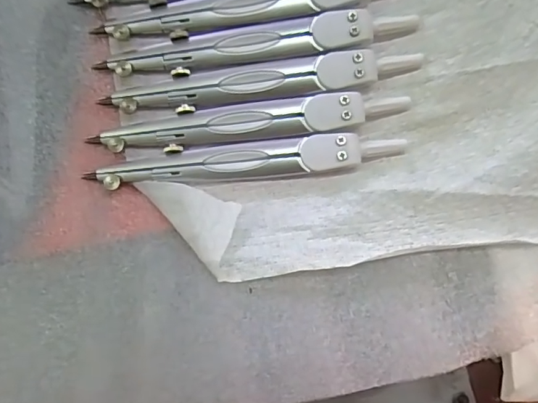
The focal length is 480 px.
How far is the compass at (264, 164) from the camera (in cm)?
19.4
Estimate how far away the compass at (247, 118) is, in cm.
19.4
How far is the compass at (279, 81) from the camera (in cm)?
19.4
